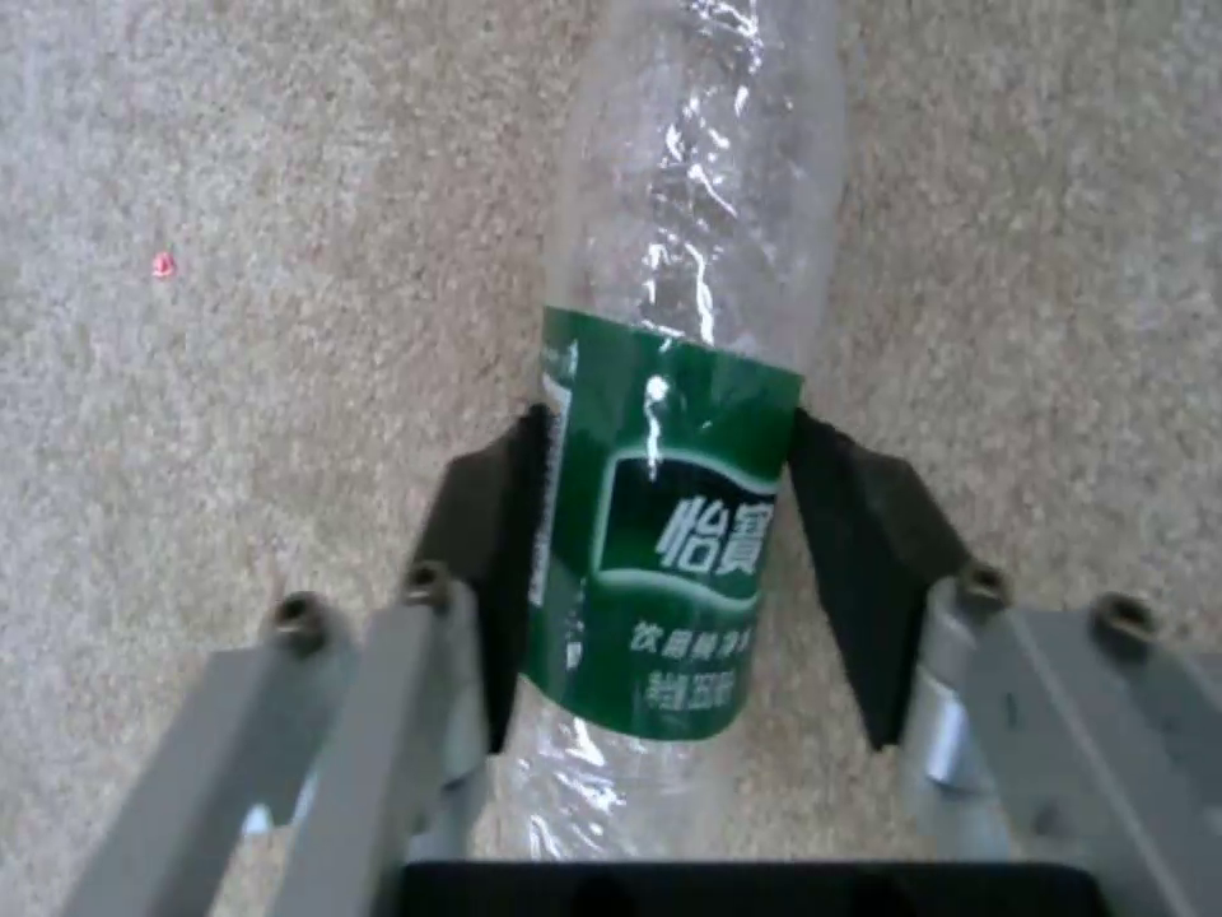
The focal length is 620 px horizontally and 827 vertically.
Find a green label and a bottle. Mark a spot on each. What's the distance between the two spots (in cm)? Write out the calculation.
Green label: pixel (672, 428), depth: about 11.3 cm
Bottle: pixel (702, 173), depth: about 11.5 cm
Gap across the image: about 3.6 cm
Depth gap = 11.5 - 11.3 = 0.2 cm
Straight-line distance = sqrt(gap across the image^2 + depth gap^2) = sqrt(3.6^2 + 0.2^2) = 3.6 cm
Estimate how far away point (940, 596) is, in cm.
8.4
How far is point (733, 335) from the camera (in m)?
0.12
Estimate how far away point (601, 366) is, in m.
0.12
